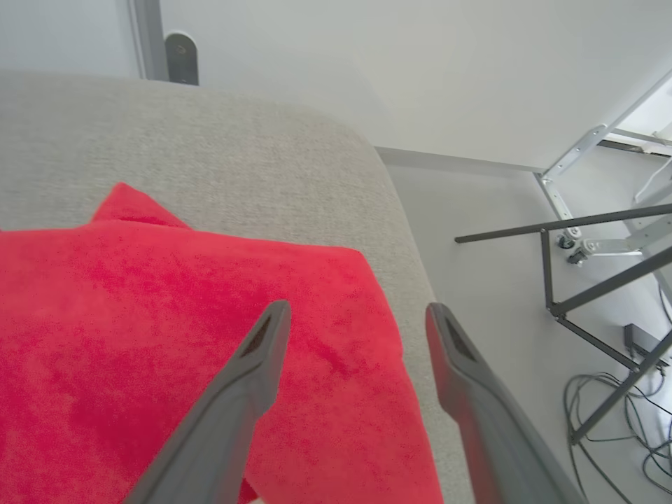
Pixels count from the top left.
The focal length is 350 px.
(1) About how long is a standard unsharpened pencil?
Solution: About 19 centimetres
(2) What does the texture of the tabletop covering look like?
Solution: It has a fine, speckled, fabric-like texture in greyish beige.
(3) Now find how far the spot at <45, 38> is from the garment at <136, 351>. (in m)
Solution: 0.483 meters
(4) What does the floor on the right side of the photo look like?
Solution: It is a plain, smooth grey floor.
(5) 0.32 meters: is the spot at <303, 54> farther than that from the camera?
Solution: Yes
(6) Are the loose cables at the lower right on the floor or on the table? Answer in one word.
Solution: Floor
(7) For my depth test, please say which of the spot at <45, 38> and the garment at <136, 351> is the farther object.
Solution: The spot at <45, 38>
